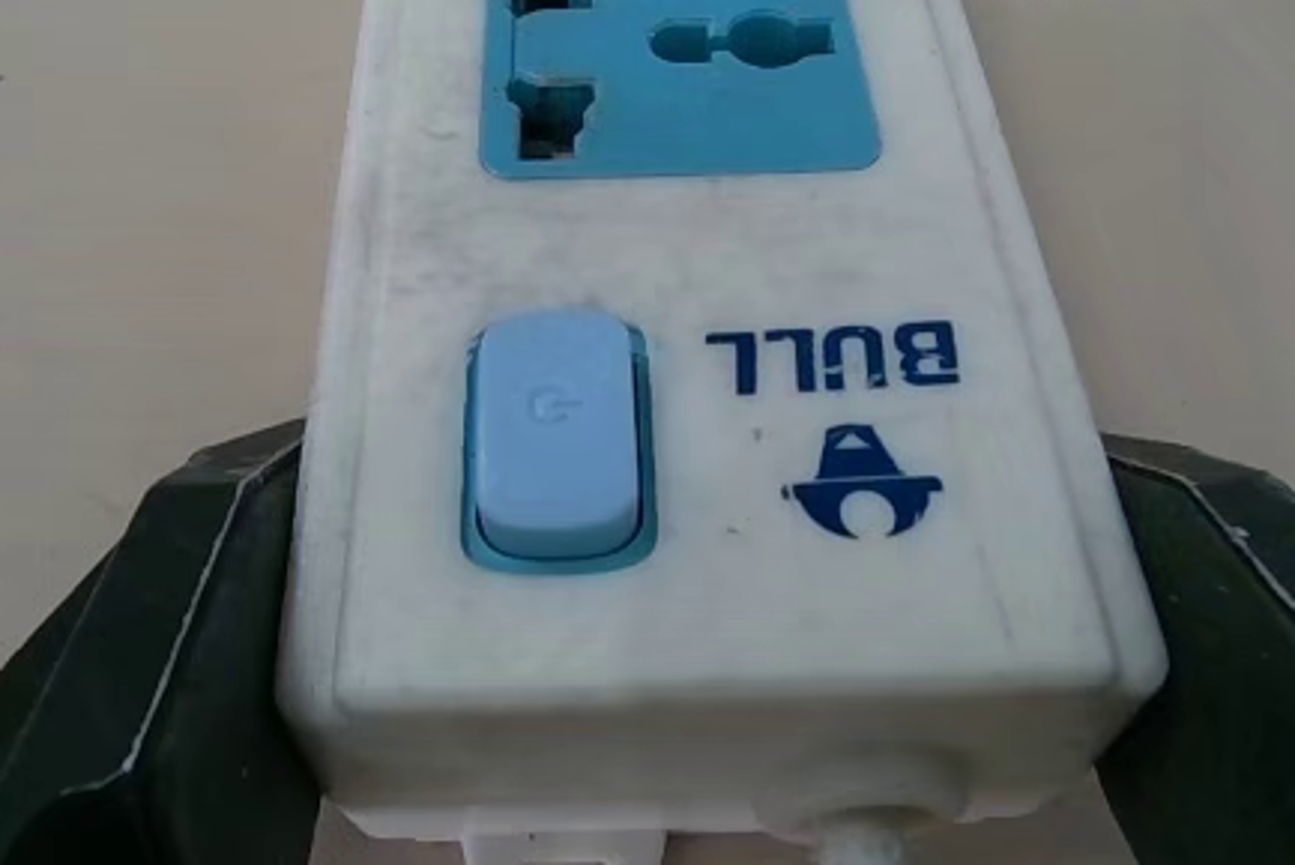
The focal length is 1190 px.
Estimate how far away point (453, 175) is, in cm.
9.2
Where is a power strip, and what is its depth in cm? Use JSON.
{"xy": [710, 522], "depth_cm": 7.5}
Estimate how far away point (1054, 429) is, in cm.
7.8
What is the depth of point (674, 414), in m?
0.08
